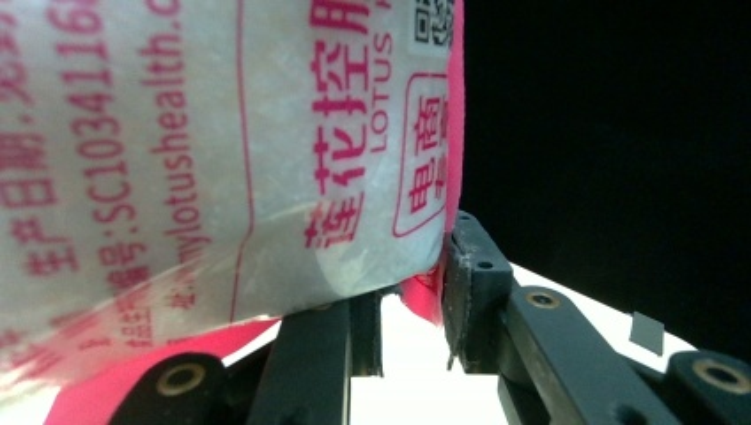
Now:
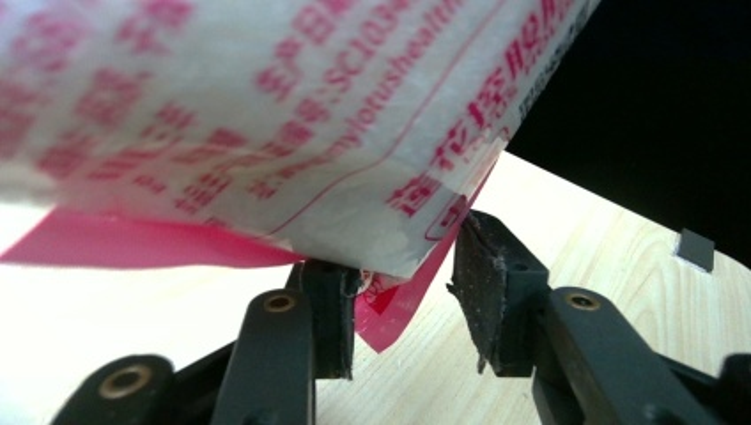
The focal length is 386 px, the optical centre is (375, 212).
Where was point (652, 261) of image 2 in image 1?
hidden
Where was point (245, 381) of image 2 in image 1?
on the gripper
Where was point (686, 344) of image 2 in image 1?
out of view
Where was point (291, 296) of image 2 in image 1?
on the gripper
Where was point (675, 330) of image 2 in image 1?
out of view
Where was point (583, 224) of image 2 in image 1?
hidden
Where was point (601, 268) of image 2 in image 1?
hidden
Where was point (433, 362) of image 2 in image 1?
out of view
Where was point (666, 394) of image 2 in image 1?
on the gripper
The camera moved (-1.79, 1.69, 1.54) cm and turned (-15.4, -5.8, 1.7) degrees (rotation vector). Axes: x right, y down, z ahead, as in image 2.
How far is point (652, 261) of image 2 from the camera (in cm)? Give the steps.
In image 1: hidden, so can't triangulate
Depth ≈ 23.9 cm
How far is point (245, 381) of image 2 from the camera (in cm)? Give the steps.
In image 1: it moves with the camera, so can't triangulate
Depth ≈ 5.3 cm
